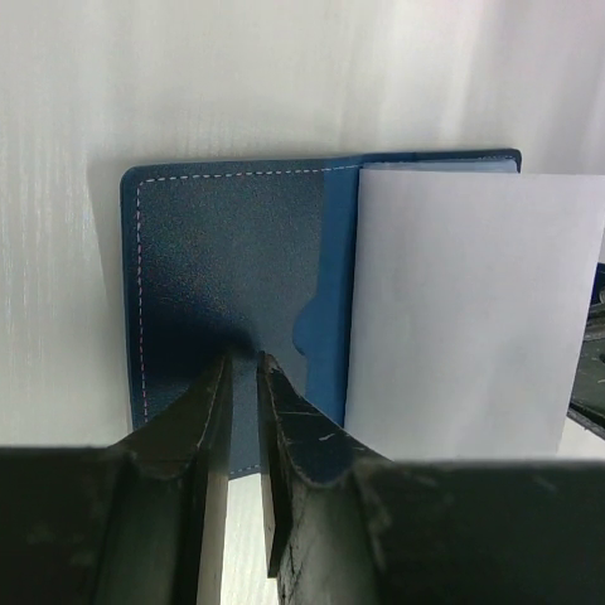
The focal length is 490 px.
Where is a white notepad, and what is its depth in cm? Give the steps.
Pixel: (475, 265)
Opposite edges: (353, 309), (583, 323)
Size in pixels = sqrt((583 - 353)^2 + (323 - 309)^2) = 230 px
True size: about 6.7 cm
Depth = focal length * true size / size in pixels = 490 * 6.7 / 230 = 14.3 cm
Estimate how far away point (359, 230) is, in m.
0.154
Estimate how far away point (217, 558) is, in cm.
10.2
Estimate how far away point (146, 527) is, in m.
0.049
